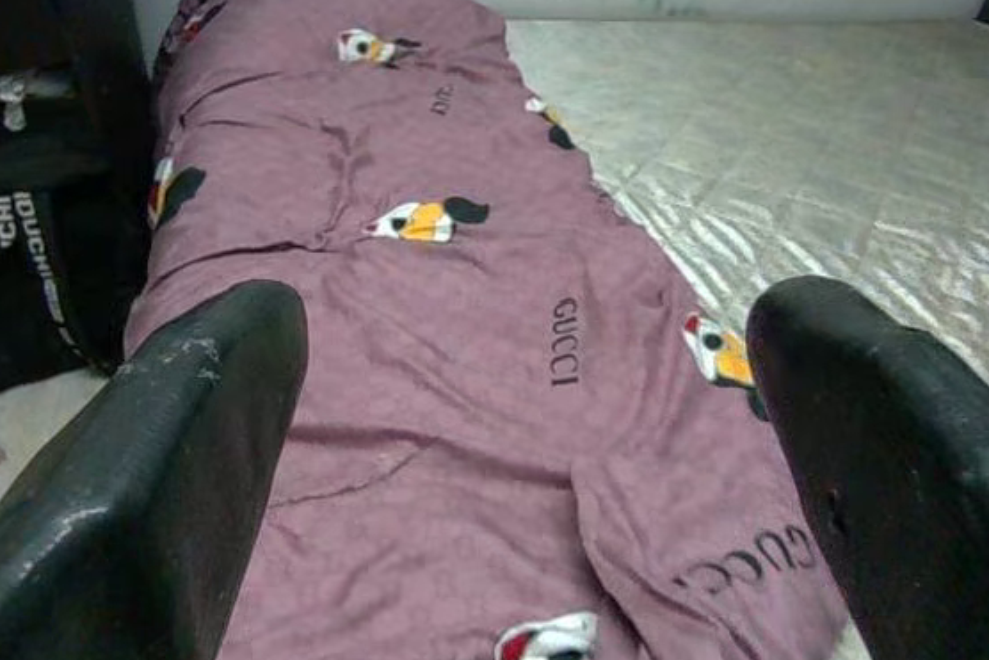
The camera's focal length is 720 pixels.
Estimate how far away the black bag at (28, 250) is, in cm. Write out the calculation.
Actual size ≈ 40.4 cm
Edge pixels: (28, 102), (28, 381)
Size in the image = 381 - 102 = 279 px
Distance = focal length × actual size / size in the image = 720 × 40.4 / 279 = 104.3 cm
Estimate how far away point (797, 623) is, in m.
0.381
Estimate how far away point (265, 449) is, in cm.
8.8
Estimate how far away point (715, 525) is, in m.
0.429
